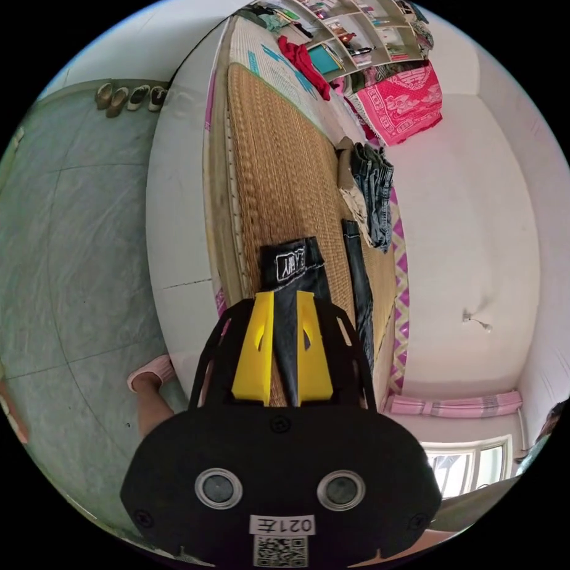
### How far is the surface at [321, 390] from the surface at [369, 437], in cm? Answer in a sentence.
The distance of the surface at [321, 390] from the surface at [369, 437] is about 2.6 cm.

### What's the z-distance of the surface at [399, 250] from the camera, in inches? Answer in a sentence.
Looking through the camera, the surface at [399, 250] is about 65.5 in away.

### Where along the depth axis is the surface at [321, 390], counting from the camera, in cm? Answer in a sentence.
Measured from the camera, the surface at [321, 390] is 6.2 cm away.

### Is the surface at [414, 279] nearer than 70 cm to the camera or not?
nope

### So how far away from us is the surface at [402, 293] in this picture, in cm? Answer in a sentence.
From the viewpoint of this photo, the surface at [402, 293] is 173.4 cm away.

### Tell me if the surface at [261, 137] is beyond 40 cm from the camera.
nope

